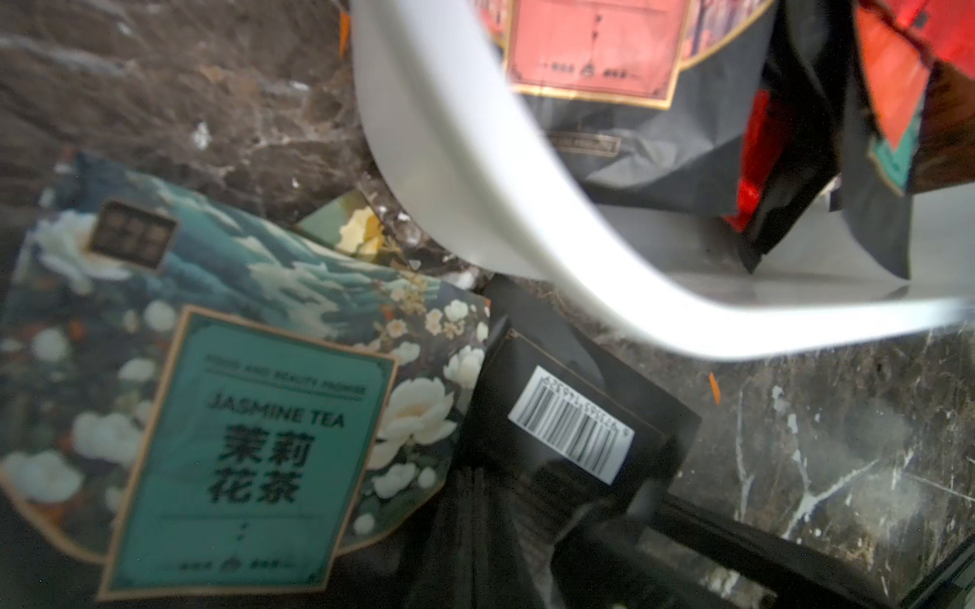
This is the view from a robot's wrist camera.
Prompt: wrist camera vertical offset from the gripper axis to the red-labelled sachet at [593, 47]
Response: Up by 0.099 m.

Prompt: My fingers need to get to the black sachet at [570, 427]. Left or right, up or down, forward or back, by how much each?
Response: Right by 0.024 m, up by 0.019 m and forward by 0.003 m.

Prompt: Relative to where the hand is now, is the red-labelled sachet at [593, 47] left or right?
Response: Right.

Prompt: how far ahead along the gripper direction is the red-labelled sachet at [593, 47]
Response: 0.021 m.

